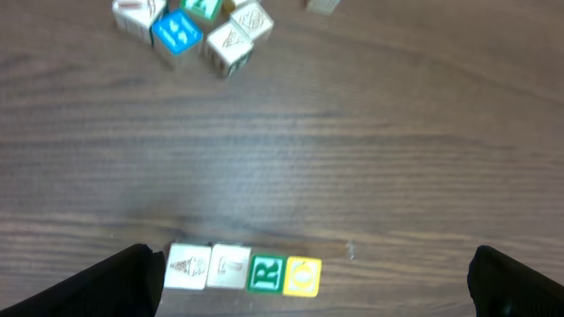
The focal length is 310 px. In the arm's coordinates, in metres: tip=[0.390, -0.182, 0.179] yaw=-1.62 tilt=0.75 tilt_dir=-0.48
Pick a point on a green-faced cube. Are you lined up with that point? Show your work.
Green-faced cube: at (267, 269)
Going straight down, the gripper lands at: (225, 234)
Gap right in the picture: about 0.030 m
Gap up in the picture: about -0.026 m
Picture right, in the arm's axes = (cos(yaw), sin(yaw)) = (cos(-1.62), sin(-1.62)) = (-0.049, -0.999)
Picture up, in the arm's axes = (-sin(yaw), cos(yaw)) = (0.999, -0.049)
Move = gap right * picture right + gap up * picture up = 0.030 * (-0.049, -0.999) + (-0.026) * (0.999, -0.049) = (-0.027, -0.029) m
New position = tip + move = (0.390, -0.182) + (-0.027, -0.029) = (0.363, -0.211) m
Distance to move = sqrt((-0.027)^2 + (-0.029)^2) = 0.040 m
Lined up (within 0.02 m)? 0.040 >= 0.02, so no
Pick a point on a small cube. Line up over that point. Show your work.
Small cube: at (138, 6)
Going straight down, the gripper lands at: (225, 234)
Gap right in the picture: about -0.083 m
Gap up in the picture: about 0.180 m
Picture right, in the arm's axes = (cos(yaw), sin(yaw)) = (cos(-1.62), sin(-1.62)) = (-0.049, -0.999)
Picture up, in the arm's axes = (-sin(yaw), cos(yaw)) = (0.999, -0.049)
Move = gap right * picture right + gap up * picture up = -0.083 * (-0.049, -0.999) + 0.180 * (0.999, -0.049) = (0.184, 0.074) m
New position = tip + move = (0.390, -0.182) + (0.184, 0.074) = (0.574, -0.108) m
Distance to move = sqrt(0.184^2 + 0.074^2) = 0.198 m
Lined up to begin with (within 0.02 m)? 0.198 >= 0.02, so no
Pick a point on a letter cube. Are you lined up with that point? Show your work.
Letter cube: at (229, 45)
Going straight down, the gripper lands at: (225, 234)
Gap right in the picture: about -0.010 m
Gap up in the picture: about 0.161 m
Picture right, in the arm's axes = (cos(yaw), sin(yaw)) = (cos(-1.62), sin(-1.62)) = (-0.049, -0.999)
Picture up, in the arm's axes = (-sin(yaw), cos(yaw)) = (0.999, -0.049)
Move = gap right * picture right + gap up * picture up = -0.010 * (-0.049, -0.999) + 0.161 * (0.999, -0.049) = (0.161, 0.002) m
New position = tip + move = (0.390, -0.182) + (0.161, 0.002) = (0.551, -0.180) m
Distance to move = sqrt(0.161^2 + 0.002^2) = 0.161 m
Lined up (within 0.02 m)? 0.161 >= 0.02, so no
